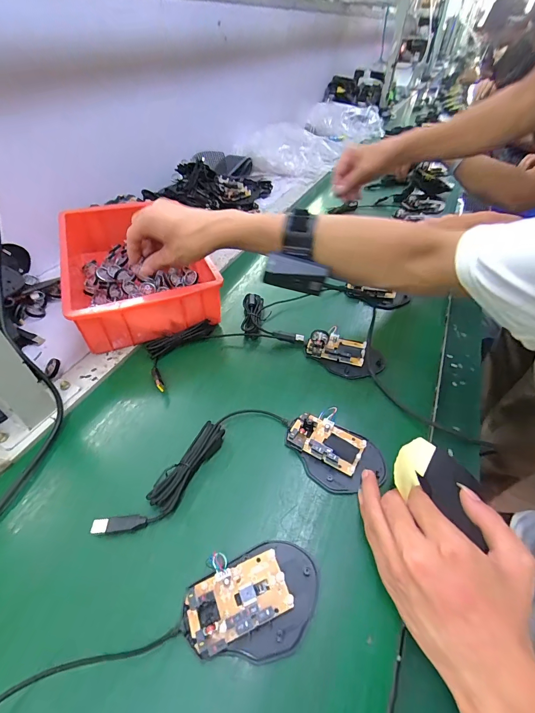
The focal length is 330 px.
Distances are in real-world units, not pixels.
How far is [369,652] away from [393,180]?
0.996 meters

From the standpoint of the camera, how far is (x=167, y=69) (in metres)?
0.975

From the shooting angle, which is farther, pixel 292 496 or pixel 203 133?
pixel 203 133

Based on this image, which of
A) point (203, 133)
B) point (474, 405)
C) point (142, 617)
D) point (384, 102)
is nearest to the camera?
point (142, 617)

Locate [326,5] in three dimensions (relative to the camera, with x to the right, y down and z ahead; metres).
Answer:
(0.215, -1.285, 1.199)

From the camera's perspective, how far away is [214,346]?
47.9 cm

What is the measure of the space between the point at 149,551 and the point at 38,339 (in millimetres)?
357

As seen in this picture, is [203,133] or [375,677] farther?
[203,133]

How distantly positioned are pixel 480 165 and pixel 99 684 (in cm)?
91.9

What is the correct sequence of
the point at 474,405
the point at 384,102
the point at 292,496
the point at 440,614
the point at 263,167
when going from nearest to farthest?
the point at 440,614
the point at 292,496
the point at 474,405
the point at 263,167
the point at 384,102

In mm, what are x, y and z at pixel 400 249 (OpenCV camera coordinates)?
(140, -112, 343)

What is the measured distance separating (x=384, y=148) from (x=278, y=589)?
713 mm

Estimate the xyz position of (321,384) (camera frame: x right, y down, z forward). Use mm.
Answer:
(72, 38, 439)

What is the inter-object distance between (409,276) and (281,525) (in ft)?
0.929

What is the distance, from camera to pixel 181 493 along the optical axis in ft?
1.053

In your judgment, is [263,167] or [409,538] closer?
[409,538]

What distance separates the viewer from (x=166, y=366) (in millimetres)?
452

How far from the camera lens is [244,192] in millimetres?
784

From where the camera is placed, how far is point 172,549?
28.9cm

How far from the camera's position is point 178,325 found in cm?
47.7

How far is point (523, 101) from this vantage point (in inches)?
21.70

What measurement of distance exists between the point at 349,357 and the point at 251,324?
149mm

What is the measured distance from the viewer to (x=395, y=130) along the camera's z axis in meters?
1.297
